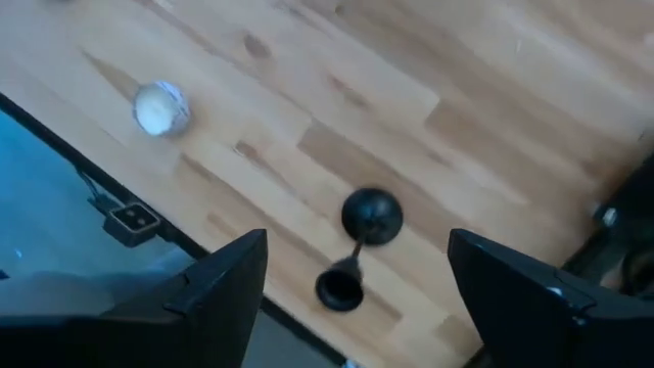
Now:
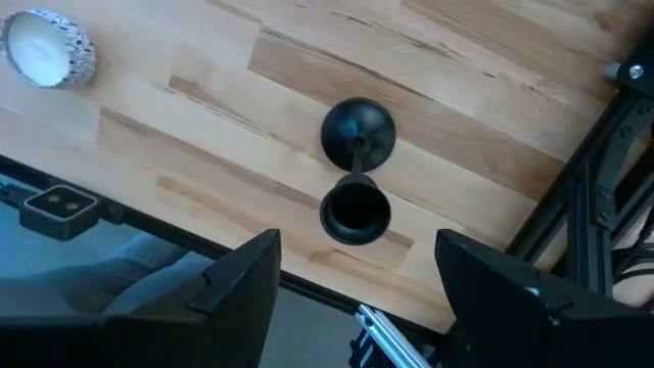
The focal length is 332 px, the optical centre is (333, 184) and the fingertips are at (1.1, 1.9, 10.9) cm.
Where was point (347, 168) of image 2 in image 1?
[356, 240]
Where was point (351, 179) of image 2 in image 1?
[341, 265]
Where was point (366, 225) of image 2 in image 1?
[346, 298]
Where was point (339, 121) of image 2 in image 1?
[359, 203]
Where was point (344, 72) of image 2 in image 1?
[371, 165]
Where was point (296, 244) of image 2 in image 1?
[302, 294]
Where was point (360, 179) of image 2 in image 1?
[348, 267]
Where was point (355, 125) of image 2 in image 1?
[369, 210]
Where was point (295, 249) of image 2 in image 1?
[300, 297]
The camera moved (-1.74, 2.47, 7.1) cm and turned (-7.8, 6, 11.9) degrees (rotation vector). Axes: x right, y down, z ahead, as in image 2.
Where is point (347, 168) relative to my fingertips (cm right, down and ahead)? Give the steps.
In image 1: (356, 240)
Lens distortion: small
Without the rotation = (356, 240) rotated by (7.8, -6, -11.9) degrees = (328, 192)
Disparity in y = 192 - 168 = 24 px
Pixels from centre = 192 - 184 = 8 px
Depth = (focal length * move down - pixels from centre * move ahead) / disparity = (332 * 2.47 - 8 * 7.1) / 24 = (820.04 - 56.8) / 24 = 763.24 / 24 = 31.8 cm
Right of the camera = (x - centre x) * depth / focal length = (347 - 333) * 31.8 / 332 = 1.3 cm
Down from the camera = (y - centre y) * depth / focal length = (168 - 184) * 31.8 / 332 = -1.5 cm
From the fingertips = (right, down, depth) - fingertips = (1.3, -1.5, 31.8) - (1.1, 1.9, 10.9) = (0.2, -3.4, 20.9) cm
Between the fingers? no
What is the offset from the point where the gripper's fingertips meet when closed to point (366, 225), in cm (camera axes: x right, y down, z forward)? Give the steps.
In image 1: (346, 298)
Lens distortion: small
Without the rotation = (346, 298) rotated by (7.8, -6, -11.9) degrees = (329, 248)
Disparity in x = 329 - 366 = -37 px
Pixels from centre = 329 - 333 = -4 px
Depth = (focal length * move right - pixels from centre * move ahead) / disparity = (332 * (-1.74) - (-4) * 7.1) / (-37) = (-577.68 - (-28.4)) / (-37) = -549.28 / (-37) = 14.8 cm
Right of the camera = (x - centre x) * depth / focal length = (366 - 333) * 14.8 / 332 = 1.5 cm
Down from the camera = (y - centre y) * depth / focal length = (225 - 184) * 14.8 / 332 = 1.8 cm
From the fingertips = (right, down, depth) - fingertips = (1.5, 1.8, 14.8) - (1.1, 1.9, 10.9) = (0.4, -0.1, 3.9) cm
Between the fingers? no
